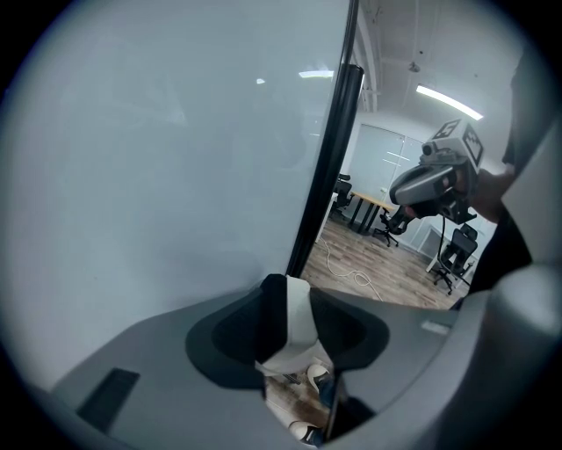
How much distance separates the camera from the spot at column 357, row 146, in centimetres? 266.9cm.
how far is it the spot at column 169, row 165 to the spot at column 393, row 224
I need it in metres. 3.353m.
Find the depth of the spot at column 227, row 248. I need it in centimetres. 6.5cm.
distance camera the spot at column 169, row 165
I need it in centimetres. 3.0cm.
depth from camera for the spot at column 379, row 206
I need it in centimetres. 240.7cm.
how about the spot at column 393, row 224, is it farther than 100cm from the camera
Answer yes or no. Yes.
